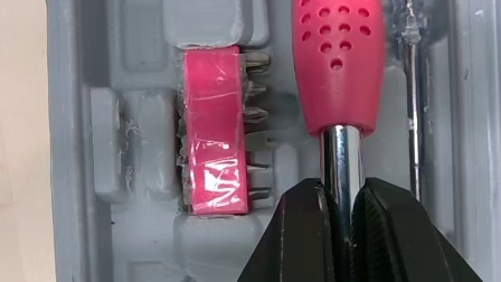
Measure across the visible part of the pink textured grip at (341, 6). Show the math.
Physical size ~ 2.0 cm
Endpoints: (293, 6), (380, 6)
Size in pixels = 380 - 293 = 87 px
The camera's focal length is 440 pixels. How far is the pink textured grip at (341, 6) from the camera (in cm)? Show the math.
Distance = focal length * physical size / size in pixels = 440 * 2.0 / 87 = 10.1 cm
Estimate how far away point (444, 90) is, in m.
0.122
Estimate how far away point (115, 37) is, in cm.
13.0
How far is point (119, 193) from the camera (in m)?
0.126
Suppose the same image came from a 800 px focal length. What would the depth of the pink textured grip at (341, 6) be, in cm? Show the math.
Distance = focal length * physical size / size in pixels = 800 * 2.0 / 87 = 18.4 cm
